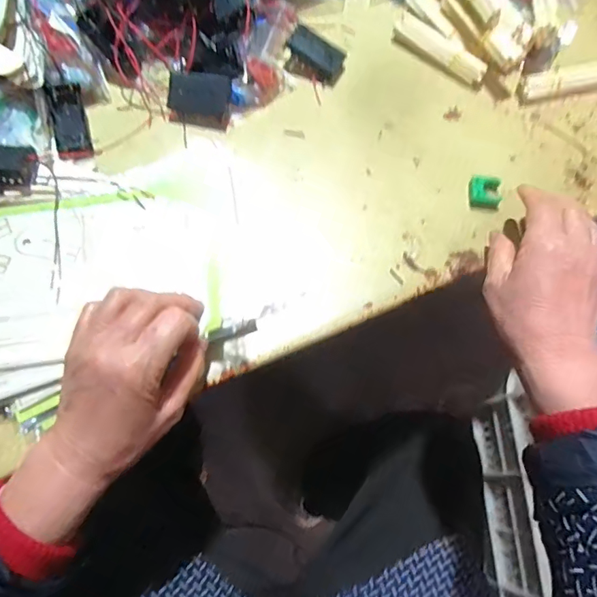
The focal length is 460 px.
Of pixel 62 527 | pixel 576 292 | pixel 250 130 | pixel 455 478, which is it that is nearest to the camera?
pixel 62 527

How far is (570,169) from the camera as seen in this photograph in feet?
1.491

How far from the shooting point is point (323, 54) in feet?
1.513

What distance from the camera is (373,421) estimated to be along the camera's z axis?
87.9 cm

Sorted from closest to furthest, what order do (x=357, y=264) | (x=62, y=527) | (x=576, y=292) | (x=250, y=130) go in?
(x=62, y=527) → (x=576, y=292) → (x=357, y=264) → (x=250, y=130)

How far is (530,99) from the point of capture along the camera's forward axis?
0.475 metres

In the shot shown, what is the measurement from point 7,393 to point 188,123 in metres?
0.285

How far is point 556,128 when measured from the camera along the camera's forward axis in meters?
0.474

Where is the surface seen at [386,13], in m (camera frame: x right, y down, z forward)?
(0.092, -0.305, 0.516)

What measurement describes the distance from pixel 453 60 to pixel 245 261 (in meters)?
0.303

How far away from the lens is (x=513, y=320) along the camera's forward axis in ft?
1.111

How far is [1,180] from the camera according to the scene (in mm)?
367

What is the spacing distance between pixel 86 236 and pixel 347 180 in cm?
23.1

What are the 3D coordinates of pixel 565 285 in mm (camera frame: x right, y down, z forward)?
(176, -8, 329)

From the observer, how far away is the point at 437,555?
48.4 cm

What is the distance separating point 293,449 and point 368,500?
351 millimetres

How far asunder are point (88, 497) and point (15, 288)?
0.167 metres

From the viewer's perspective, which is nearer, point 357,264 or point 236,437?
point 357,264

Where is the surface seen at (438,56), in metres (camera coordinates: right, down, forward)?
(0.138, -0.244, 0.488)

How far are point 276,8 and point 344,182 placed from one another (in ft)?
0.668

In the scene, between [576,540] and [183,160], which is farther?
[183,160]

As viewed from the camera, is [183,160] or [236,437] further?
[236,437]

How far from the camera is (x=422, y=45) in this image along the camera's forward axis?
19.28 inches
